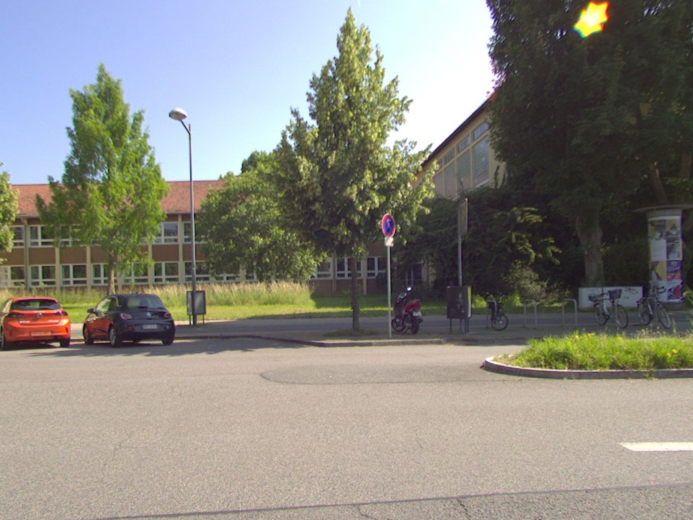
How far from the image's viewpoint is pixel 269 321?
2313 centimetres

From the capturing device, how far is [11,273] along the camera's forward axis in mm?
55518

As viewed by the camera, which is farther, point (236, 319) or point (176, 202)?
point (176, 202)

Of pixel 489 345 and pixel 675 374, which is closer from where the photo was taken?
pixel 675 374

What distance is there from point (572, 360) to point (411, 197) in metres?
8.11

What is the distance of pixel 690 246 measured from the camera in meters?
28.8

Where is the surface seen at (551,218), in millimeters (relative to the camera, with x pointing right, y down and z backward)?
(10842, -2095, -30817)

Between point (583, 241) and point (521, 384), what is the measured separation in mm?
20479

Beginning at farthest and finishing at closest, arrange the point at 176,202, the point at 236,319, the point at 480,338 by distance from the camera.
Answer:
the point at 176,202 > the point at 236,319 > the point at 480,338

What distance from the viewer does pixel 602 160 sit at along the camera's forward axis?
23.6 m

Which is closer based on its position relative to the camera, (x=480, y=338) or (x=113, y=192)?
(x=480, y=338)

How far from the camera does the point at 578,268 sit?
104ft

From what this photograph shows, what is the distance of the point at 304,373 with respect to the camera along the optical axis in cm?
849

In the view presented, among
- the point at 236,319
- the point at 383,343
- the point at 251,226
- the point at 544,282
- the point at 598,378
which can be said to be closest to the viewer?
the point at 598,378

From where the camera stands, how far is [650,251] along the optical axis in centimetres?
2498

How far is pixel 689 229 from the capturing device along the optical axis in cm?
2852

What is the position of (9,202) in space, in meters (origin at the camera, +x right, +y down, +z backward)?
(-10.21, -1.70, -16.21)

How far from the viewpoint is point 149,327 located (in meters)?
14.3

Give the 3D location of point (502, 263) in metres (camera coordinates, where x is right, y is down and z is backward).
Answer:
(7.74, 0.19, -28.71)

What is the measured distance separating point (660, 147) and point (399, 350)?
50.1 feet

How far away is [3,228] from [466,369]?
14.6 m

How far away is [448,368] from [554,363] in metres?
1.54

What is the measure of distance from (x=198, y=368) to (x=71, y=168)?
92.3ft
